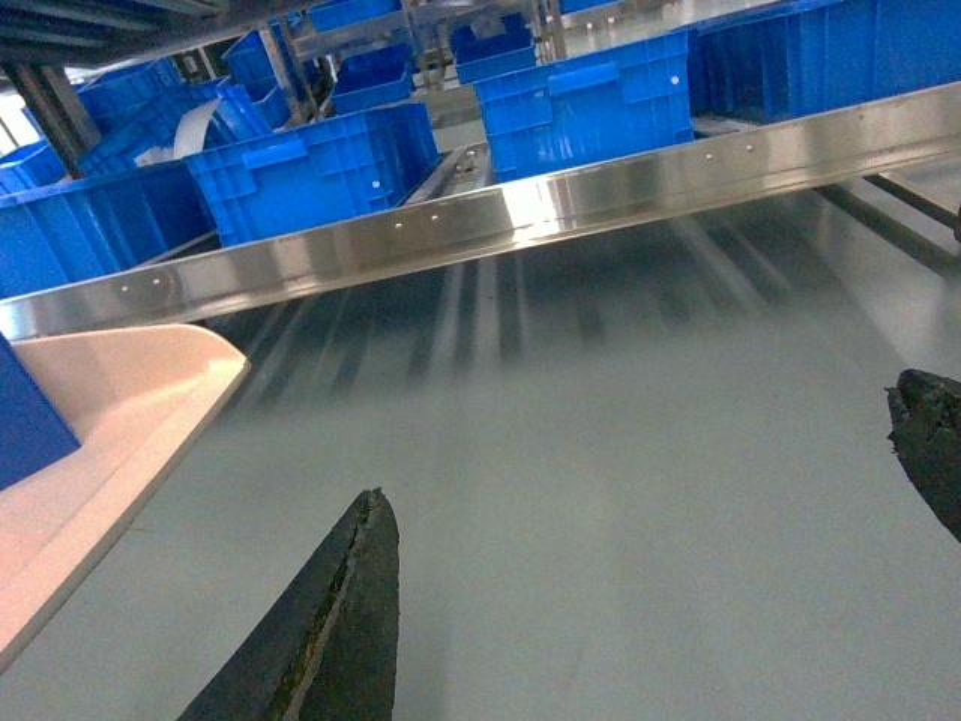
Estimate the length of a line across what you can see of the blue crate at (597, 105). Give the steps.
True size ≈ 31.9 cm
Opposite edges: (487, 132), (687, 85)
Size in the image = √((687 − 487)² + (132 − 85)²) = 205 px
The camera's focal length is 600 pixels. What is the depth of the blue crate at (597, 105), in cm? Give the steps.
Distance from the camera = focal length × true size / size in the image = 600 × 31.9 / 205 = 93.4 cm
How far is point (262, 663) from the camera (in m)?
0.067
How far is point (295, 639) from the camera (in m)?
0.069
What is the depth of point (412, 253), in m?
0.973
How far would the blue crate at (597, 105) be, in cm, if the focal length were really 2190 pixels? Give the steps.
Distance from the camera = focal length × true size / size in the image = 2190 × 31.9 / 205 = 340.8 cm
